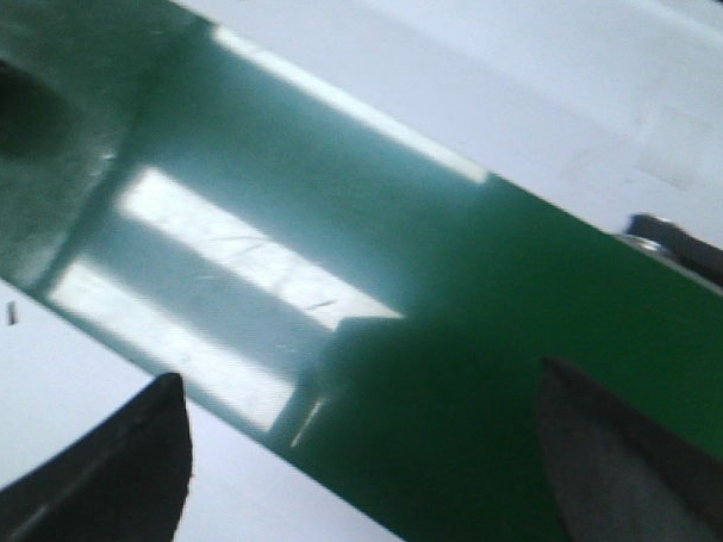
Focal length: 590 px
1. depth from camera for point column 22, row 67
262 millimetres
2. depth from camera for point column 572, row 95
321 millimetres
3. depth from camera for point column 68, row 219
251 millimetres
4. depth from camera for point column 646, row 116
318 millimetres
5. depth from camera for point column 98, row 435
90 millimetres
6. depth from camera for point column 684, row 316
236 millimetres
